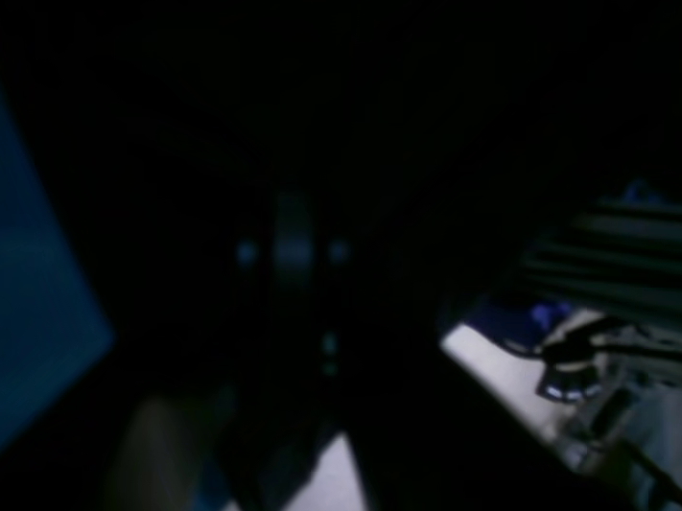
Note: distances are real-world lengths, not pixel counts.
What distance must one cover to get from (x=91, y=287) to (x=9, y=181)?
0.108 feet

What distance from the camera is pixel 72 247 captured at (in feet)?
0.425

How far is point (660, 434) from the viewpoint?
2317 millimetres

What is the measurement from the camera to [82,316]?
0.445ft

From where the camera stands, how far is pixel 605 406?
212.6 centimetres

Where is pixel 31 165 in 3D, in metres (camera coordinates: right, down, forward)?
(-0.077, -0.022, 0.123)

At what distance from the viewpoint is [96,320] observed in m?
0.134

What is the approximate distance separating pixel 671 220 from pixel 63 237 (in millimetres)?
347

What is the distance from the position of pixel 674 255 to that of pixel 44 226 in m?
0.339

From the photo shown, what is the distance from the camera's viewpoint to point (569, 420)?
79.06 inches

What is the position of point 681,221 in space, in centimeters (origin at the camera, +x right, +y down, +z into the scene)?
(20.5, -2.0, 33.8)

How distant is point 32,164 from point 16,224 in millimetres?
16

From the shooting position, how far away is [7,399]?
0.131m

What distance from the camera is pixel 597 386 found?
2061 mm

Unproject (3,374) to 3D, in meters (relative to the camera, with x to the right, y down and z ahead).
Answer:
(-0.090, 0.032, 0.130)

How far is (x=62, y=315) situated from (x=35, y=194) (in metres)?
0.034

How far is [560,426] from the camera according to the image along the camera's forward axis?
77.63 inches
